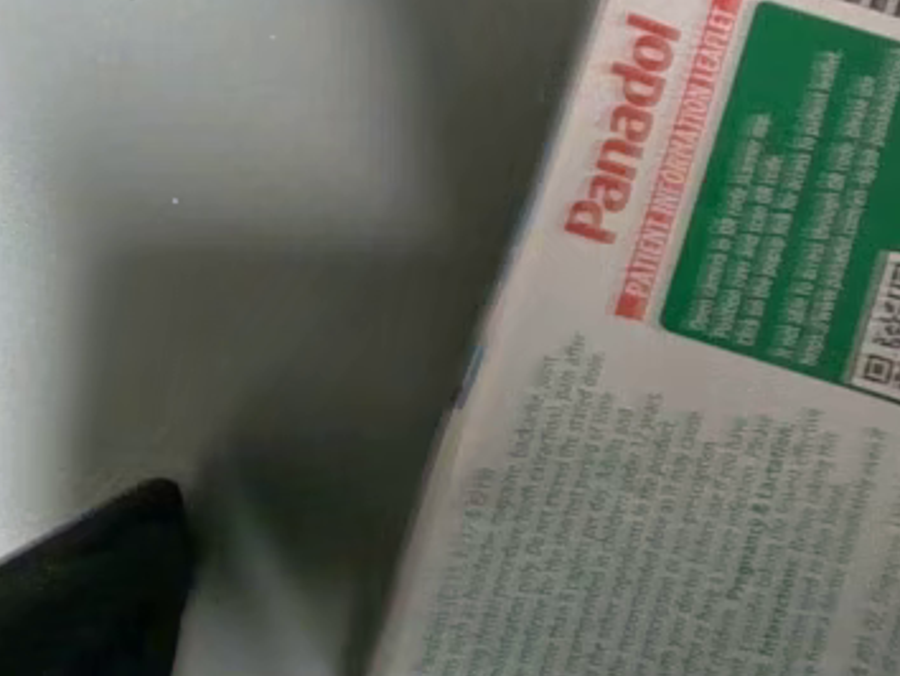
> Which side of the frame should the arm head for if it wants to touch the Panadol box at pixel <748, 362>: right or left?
right
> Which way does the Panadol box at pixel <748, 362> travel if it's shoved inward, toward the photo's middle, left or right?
left
